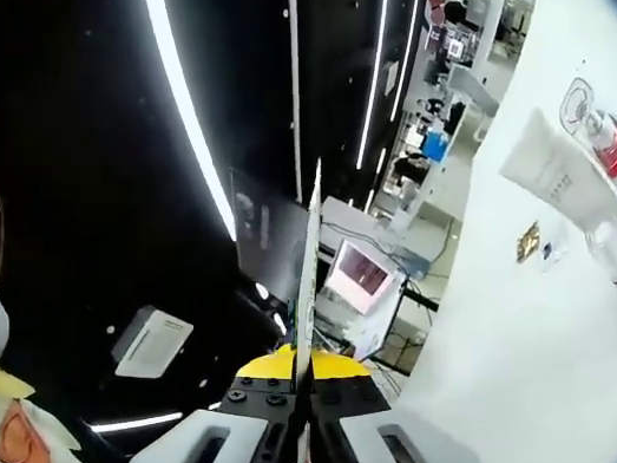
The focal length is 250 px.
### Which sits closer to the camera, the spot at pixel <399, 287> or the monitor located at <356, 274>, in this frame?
That's the spot at pixel <399, 287>.

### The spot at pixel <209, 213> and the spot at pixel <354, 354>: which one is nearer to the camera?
The spot at pixel <354, 354> is nearer.

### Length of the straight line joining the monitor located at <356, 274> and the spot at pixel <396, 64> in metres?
Straight line: 5.79m.

